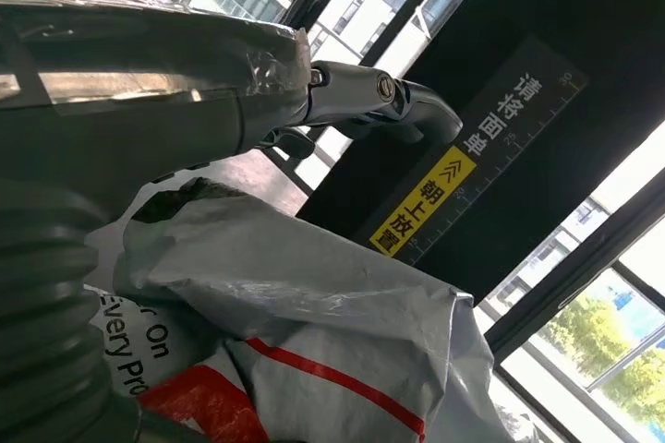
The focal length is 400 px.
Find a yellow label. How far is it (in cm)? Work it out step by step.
Location: (453, 168)
Edges: (411, 192), (433, 212)
Span in pixels = √((433 − 411)² + (212 − 192)²) = 30 px
Real span ≈ 1.9 cm
Distance from the camera = focal length × real span ÷ span in pixels = 400 × 1.9 ÷ 30 = 25.3 cm
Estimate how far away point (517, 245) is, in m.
0.24
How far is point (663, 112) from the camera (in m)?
0.21
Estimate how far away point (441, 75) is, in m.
0.24
